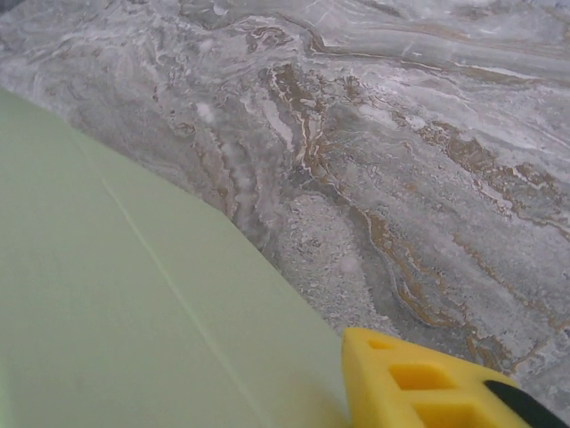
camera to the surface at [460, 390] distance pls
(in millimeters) 60
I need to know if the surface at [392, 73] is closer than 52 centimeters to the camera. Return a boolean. true
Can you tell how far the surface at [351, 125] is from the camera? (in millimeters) 289
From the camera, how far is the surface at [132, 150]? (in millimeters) 315
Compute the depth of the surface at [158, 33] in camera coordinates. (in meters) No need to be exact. 0.42
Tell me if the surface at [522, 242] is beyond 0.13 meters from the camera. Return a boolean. true
